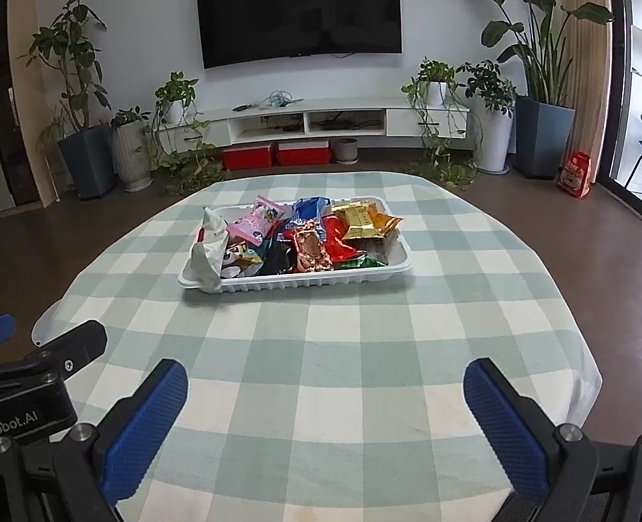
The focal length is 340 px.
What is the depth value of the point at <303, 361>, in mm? It's about 298 mm away.
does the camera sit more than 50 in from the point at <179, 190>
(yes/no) Yes.
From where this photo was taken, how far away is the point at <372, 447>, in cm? The camera is 22.2 cm from the point at <372, 447>.
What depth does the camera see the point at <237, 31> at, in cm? 178.1 cm from the camera.
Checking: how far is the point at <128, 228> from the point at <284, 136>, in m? Just about 1.123 m.
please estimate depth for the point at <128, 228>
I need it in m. About 1.683 m.
